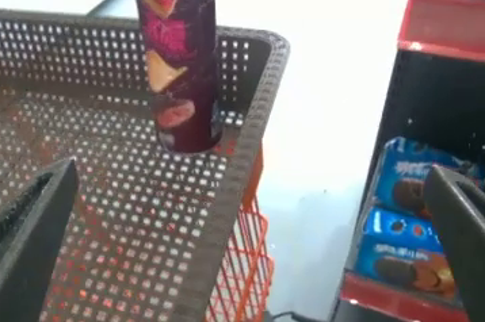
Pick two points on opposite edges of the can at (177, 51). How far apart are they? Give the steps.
Real span ≈ 5.6 cm
Edge pixels: (145, 54), (216, 48)
Apparent span = √((216 - 145)² + (54 - 48)²) = 71 px
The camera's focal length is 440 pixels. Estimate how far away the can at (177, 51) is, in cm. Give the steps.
Depth = focal length · real span / apparent span = 440 · 5.6 / 71 = 34.7 cm
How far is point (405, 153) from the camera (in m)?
0.676
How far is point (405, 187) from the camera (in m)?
0.687
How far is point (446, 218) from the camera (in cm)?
11.6
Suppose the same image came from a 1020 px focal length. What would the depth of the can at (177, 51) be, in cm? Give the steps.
Depth = focal length · real span / apparent span = 1020 · 5.6 / 71 = 80.5 cm
